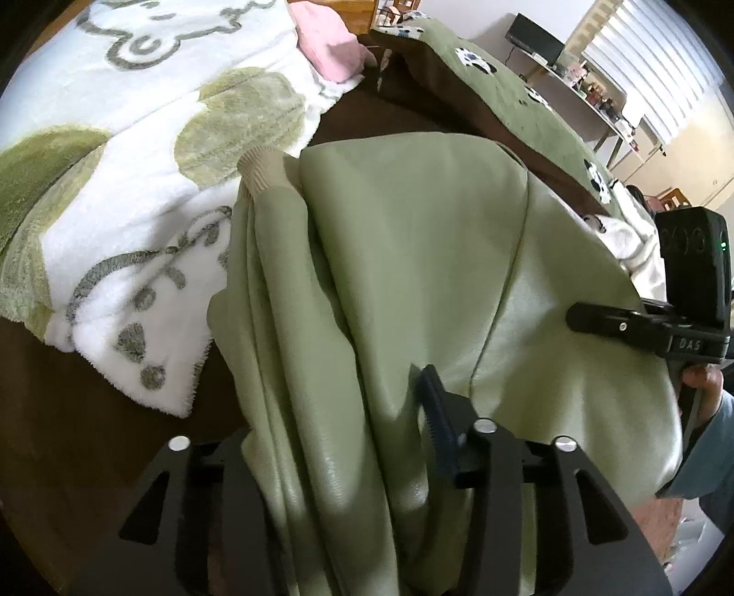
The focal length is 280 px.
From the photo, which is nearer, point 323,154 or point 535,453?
point 535,453

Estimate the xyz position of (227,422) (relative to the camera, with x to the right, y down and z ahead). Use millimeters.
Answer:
(-109, 91, 183)

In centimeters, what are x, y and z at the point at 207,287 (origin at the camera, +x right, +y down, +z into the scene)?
(-14.4, -1.4, 22.2)

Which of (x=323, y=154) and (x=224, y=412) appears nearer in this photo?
(x=323, y=154)

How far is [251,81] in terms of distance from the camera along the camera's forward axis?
10.43 inches

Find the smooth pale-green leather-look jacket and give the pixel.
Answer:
[413, 275]

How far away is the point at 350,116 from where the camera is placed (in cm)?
40.3

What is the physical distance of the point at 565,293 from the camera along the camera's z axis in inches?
6.58

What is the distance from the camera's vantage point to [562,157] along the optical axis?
0.455 meters

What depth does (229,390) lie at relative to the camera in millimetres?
195

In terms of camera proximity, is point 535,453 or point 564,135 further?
point 564,135

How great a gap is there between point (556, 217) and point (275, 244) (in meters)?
0.192

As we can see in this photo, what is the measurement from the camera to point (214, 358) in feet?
0.659

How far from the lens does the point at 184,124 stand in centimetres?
20.3

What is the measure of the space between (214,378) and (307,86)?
1.488 feet

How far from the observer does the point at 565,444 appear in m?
0.062

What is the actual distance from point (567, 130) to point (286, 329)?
0.761m

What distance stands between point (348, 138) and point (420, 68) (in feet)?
0.714
